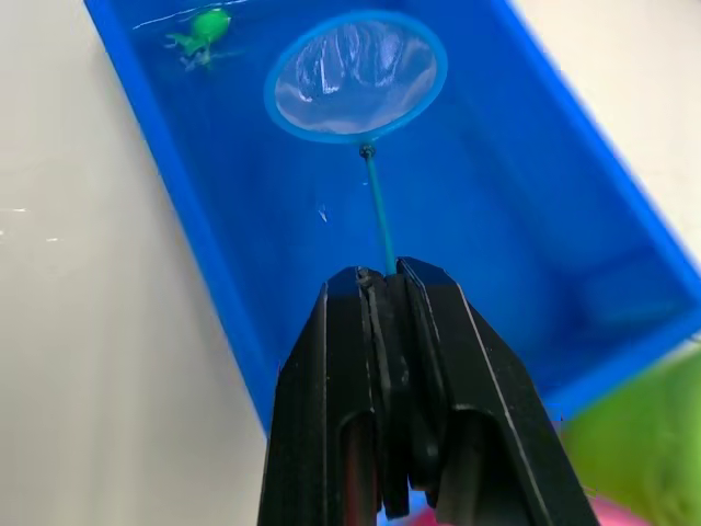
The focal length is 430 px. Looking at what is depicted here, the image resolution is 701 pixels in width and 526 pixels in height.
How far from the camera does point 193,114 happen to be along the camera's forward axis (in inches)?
8.98

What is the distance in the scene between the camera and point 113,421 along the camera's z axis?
187 millimetres

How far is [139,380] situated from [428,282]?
17.0 cm

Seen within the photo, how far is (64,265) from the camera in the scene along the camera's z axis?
0.207 meters

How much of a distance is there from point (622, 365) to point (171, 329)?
0.633 ft

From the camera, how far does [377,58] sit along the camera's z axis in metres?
0.183

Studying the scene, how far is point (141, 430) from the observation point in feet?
0.614

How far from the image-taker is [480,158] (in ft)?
0.775

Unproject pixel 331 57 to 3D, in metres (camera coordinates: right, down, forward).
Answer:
(-0.009, -0.088, 0.186)

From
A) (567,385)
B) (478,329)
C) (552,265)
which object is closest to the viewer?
(478,329)

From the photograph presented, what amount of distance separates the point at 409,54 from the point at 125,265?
16.4 cm

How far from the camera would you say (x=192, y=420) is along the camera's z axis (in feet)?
0.625

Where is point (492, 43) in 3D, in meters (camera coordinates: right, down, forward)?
(0.071, -0.108, 0.212)

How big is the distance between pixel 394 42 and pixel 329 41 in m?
0.028

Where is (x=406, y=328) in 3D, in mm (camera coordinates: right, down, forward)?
(9, 11, 70)

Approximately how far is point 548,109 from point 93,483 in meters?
0.262

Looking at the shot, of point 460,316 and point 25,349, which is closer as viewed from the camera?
point 460,316

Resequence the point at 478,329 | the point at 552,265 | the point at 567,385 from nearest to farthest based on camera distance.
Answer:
1. the point at 478,329
2. the point at 567,385
3. the point at 552,265

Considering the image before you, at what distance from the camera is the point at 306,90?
187mm

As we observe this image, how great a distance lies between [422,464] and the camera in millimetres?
59

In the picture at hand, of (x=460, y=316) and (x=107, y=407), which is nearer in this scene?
(x=460, y=316)

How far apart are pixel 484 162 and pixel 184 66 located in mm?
174

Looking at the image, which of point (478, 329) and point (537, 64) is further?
point (537, 64)
